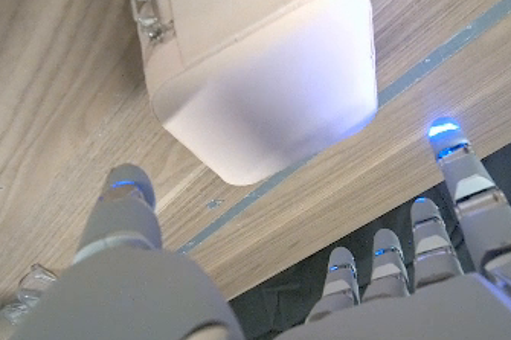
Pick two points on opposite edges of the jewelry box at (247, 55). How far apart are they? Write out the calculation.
Real span ≈ 9.0 cm
Edge pixels: (147, 85), (373, 20)
Apparent span = sqrt((373 - 147)^2 + (85 - 20)^2) = 235 px
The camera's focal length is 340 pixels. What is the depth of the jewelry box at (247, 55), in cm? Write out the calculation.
Distance from the camera = focal length * real span / apparent span = 340 * 9.0 / 235 = 13.0 cm
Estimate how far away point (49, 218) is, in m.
0.258
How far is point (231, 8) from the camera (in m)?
0.126
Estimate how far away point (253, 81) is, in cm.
13.5
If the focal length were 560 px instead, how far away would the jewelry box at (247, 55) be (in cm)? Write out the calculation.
Distance from the camera = focal length * real span / apparent span = 560 * 9.0 / 235 = 21.4 cm
